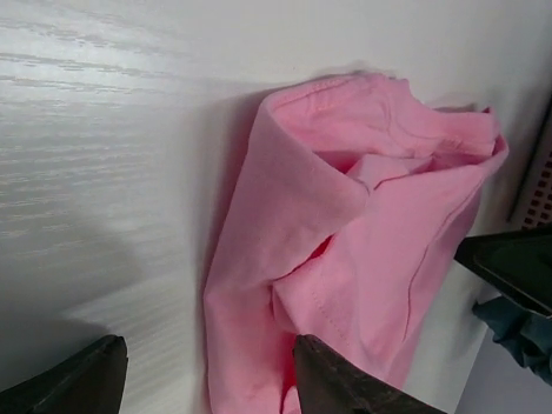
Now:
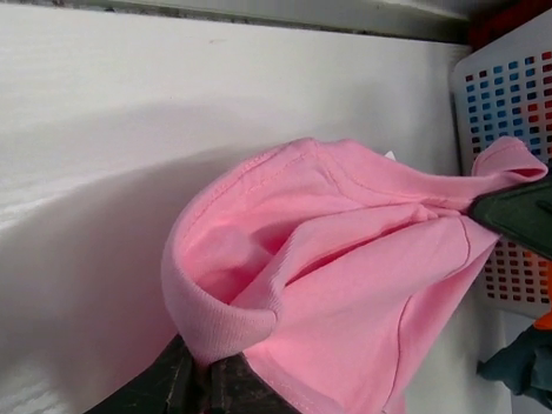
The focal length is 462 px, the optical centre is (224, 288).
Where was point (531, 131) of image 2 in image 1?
out of view
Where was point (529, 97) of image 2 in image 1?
out of view
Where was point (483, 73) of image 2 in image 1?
out of view
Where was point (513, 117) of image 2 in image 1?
out of view
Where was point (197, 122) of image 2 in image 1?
out of view
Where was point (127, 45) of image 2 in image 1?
out of view
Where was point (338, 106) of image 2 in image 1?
out of view
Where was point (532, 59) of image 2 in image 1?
out of view
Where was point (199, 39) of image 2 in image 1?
out of view
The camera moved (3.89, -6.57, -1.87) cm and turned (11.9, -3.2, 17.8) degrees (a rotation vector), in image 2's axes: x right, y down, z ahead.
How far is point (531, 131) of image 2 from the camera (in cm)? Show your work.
Same point in image 1: out of view, so can't triangulate
Depth: about 44.3 cm
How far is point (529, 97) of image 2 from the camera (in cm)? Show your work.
Same point in image 1: out of view, so can't triangulate
Depth: about 43.4 cm
